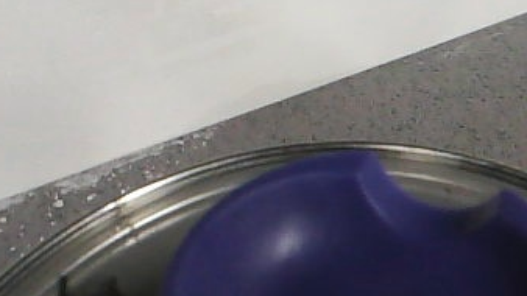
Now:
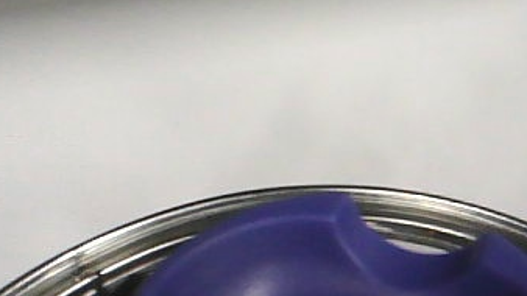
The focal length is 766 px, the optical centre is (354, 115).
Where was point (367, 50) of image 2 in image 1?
out of view
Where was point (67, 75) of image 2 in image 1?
out of view
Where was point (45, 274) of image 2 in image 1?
moved
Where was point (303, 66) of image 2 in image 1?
out of view
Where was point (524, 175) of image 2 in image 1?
out of view
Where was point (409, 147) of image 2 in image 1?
out of view
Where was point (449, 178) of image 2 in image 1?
out of view
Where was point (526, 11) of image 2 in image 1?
out of view
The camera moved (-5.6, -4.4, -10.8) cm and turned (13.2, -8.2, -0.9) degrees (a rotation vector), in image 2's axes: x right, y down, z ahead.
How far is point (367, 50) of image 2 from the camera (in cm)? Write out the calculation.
Match in image 1: out of view, so can't triangulate
Depth ≈ 44.1 cm
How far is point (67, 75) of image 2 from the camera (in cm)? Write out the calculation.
Match in image 1: out of view, so can't triangulate
Depth ≈ 36.3 cm
